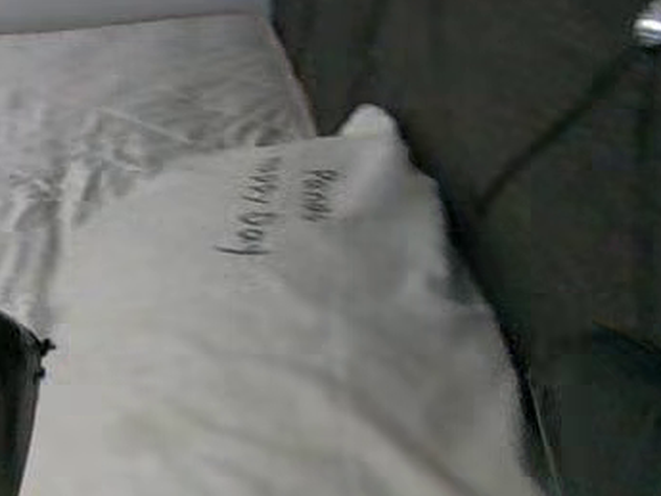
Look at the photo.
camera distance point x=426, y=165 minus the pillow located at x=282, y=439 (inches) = 10
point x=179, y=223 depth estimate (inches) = 21
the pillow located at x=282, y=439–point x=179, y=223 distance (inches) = 9
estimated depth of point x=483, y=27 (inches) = 19
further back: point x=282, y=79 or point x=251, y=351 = point x=282, y=79
